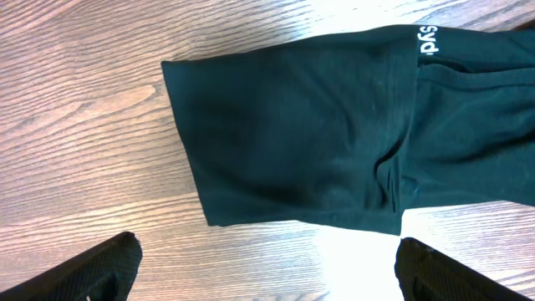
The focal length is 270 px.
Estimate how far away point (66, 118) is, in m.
0.29
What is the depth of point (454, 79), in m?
0.23
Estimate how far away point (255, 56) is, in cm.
24.6
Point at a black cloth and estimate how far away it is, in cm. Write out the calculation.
Pixel: (320, 118)
Endpoints: (346, 33), (373, 230)
Size in the image = sqrt((373 - 346)^2 + (230 - 33)^2) = 199 px
True size ≈ 20.0 cm
Distance = focal length * true size / size in the image = 270 * 20.0 / 199 = 27.1 cm
